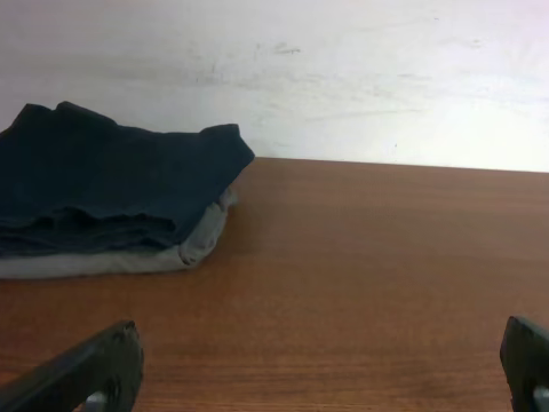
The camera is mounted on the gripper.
The photo places the navy garment seen at (x=84, y=184) at a depth of 369 mm.
The forward distance from the fingertips along the gripper's axis to the grey garment seen at (x=65, y=264) is 197 mm.
The arm's lateral step to align the jaws with the grey garment seen at (x=65, y=264) is 228 mm left.
The lateral correction needed for the navy garment seen at (x=84, y=184) is to the left.
